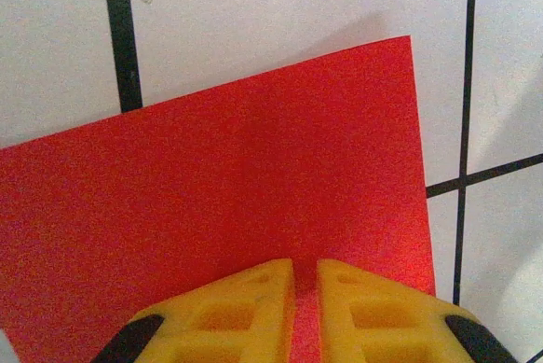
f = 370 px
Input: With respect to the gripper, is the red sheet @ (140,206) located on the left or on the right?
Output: The answer is left.
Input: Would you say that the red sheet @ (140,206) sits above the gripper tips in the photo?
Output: Yes.
